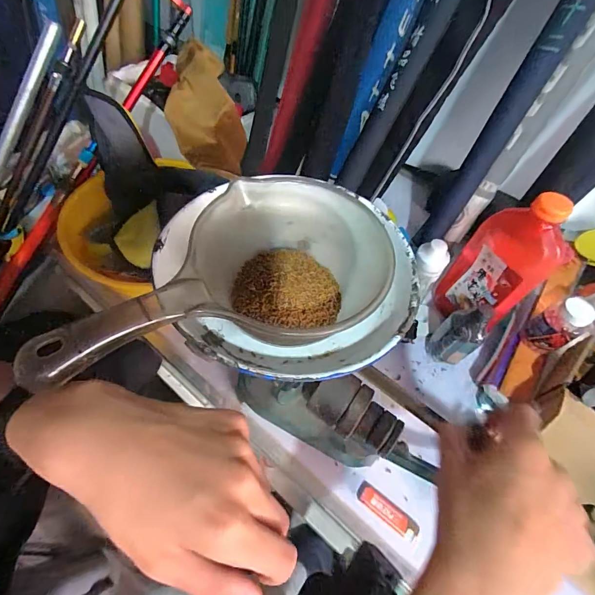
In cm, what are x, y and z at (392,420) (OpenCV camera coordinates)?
(11.1, 14.4, 44.2)

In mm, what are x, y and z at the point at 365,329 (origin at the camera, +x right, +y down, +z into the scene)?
(69, 31, 373)

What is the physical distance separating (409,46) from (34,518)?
0.80 m

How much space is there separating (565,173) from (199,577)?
689 mm

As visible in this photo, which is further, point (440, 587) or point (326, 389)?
point (326, 389)

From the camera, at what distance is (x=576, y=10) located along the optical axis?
416 mm

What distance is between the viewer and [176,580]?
0.671ft

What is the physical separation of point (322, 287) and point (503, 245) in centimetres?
30.9

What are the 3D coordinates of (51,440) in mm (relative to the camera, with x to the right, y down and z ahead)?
(-143, 82, 205)

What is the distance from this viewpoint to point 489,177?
59.3cm

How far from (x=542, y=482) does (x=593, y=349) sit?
0.41 meters

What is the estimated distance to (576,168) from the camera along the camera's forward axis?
0.56m

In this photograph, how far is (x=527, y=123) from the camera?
0.53 m

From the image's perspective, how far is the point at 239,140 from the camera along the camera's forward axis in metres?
0.64

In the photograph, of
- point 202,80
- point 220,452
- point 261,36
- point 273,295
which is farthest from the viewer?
point 261,36

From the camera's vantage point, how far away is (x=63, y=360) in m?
0.22

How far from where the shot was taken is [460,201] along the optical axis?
2.085 ft

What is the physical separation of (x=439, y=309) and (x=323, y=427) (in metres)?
0.31

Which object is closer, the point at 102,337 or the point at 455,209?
the point at 102,337

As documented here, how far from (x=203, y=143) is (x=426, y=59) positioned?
0.39 meters

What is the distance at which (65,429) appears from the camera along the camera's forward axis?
205 millimetres

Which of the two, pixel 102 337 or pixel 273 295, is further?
pixel 273 295

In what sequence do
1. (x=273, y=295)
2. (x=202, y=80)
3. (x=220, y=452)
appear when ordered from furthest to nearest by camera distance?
(x=202, y=80) > (x=273, y=295) > (x=220, y=452)
